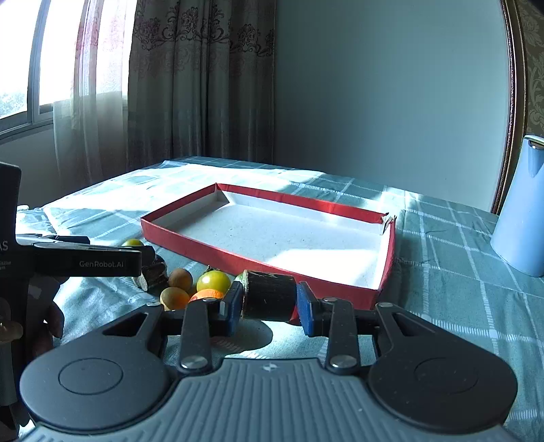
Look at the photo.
Prompt: Need depth of point (x=255, y=206) from the camera. Round it.
Response: 0.45 metres, roughly.

Prompt: In this image, which is closer: point (x=284, y=171) or point (x=324, y=124)?
Response: Should be point (x=284, y=171).

Prompt: farther from camera: point (x=336, y=144) than point (x=440, y=267)?
Response: Yes

Prompt: How far away from the viewer does point (x=414, y=310) sit? Round it.
Response: 0.22 metres or so.

Prompt: Taking depth into account, what's the distance between point (x=284, y=171) and point (x=255, y=206)? Round it.
Response: Straight line: 0.29 metres.

